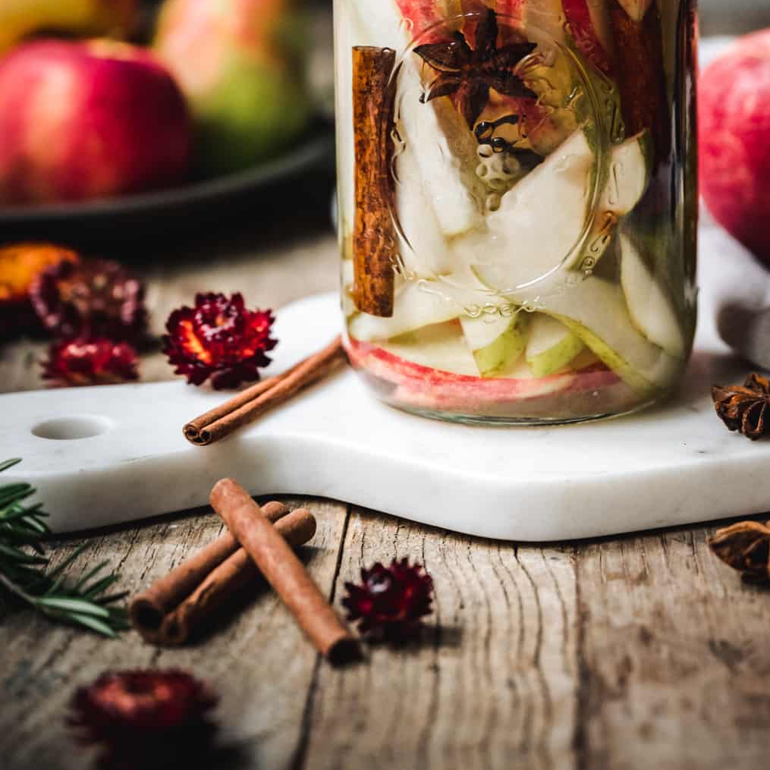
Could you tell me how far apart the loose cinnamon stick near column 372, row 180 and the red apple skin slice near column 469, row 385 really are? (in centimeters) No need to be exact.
~6 cm
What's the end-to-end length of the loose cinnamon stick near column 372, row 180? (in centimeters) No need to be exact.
~7 cm
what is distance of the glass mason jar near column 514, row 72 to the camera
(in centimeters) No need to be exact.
~61 cm
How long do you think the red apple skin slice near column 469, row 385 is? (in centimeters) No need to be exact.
~7 cm
